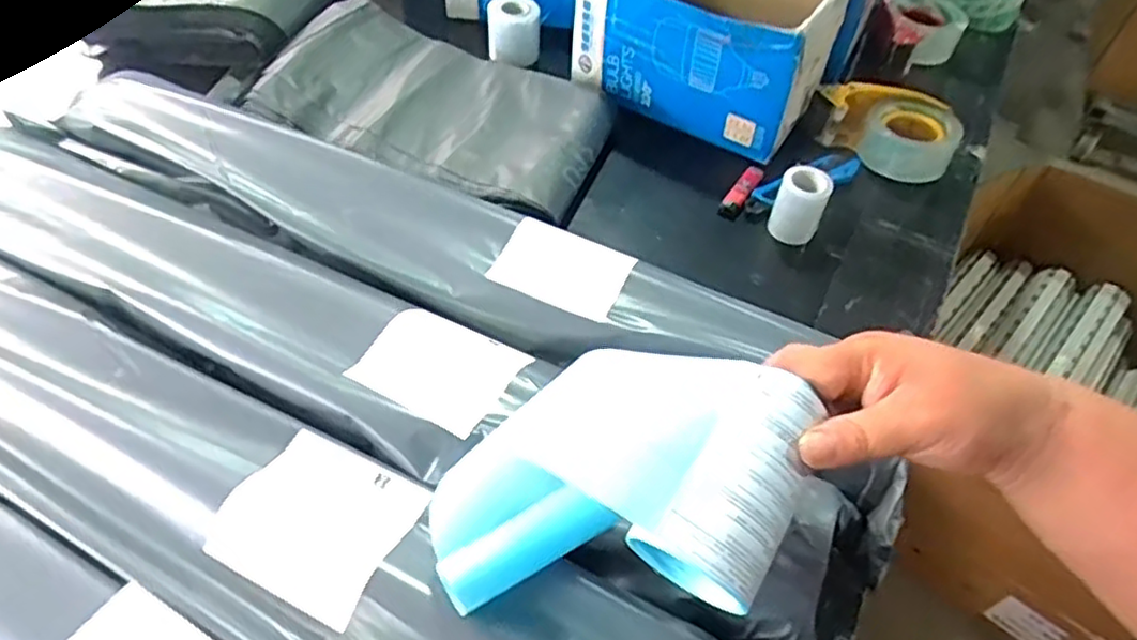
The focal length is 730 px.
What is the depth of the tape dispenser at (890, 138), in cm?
84.4
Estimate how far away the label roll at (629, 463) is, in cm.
37.3
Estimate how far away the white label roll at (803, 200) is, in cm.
75.5
